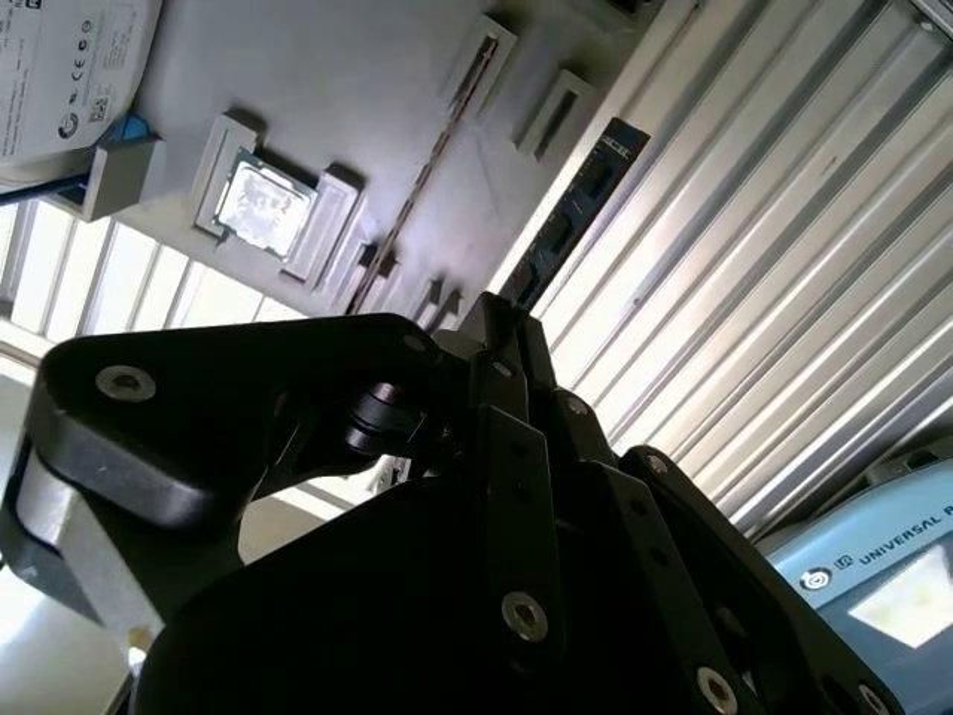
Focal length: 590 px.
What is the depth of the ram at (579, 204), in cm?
14.4
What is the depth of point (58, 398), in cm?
6.6
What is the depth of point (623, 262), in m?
0.283
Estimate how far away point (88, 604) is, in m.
0.074
